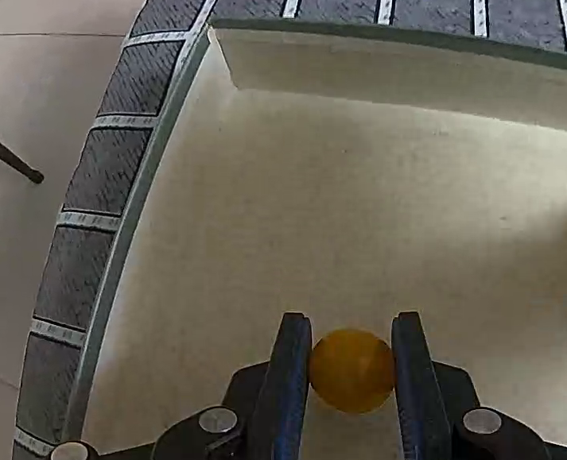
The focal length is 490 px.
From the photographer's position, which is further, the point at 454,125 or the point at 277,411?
the point at 454,125

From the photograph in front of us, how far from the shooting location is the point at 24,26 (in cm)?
110.9

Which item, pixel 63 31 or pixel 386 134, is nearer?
pixel 386 134

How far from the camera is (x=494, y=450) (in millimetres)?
67

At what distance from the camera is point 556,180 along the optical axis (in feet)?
0.468

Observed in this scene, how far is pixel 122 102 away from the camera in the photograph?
0.191 m

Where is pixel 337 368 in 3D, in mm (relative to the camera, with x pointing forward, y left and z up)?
(113, -12, -33)

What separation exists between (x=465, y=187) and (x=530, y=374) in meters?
0.063

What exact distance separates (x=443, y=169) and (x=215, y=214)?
77 mm

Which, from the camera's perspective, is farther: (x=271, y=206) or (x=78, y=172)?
(x=78, y=172)

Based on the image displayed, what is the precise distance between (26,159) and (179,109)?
951 millimetres

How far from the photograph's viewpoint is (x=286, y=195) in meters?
0.161

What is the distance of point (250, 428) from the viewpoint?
0.082 meters

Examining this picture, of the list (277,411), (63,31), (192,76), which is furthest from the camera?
(63,31)

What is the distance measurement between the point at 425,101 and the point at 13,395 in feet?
2.934

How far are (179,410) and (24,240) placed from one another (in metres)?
0.869

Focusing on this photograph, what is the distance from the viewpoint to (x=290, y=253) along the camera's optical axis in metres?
0.153

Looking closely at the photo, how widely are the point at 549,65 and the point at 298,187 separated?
0.295ft

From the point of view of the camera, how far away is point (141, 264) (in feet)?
0.465

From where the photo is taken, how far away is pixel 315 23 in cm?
14.4

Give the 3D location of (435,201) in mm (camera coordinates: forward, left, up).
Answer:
(149, -48, 9)

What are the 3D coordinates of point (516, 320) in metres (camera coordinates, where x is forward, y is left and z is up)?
(0.131, -0.068, -0.028)

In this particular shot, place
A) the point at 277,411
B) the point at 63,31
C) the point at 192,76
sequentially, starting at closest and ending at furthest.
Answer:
the point at 277,411 < the point at 192,76 < the point at 63,31
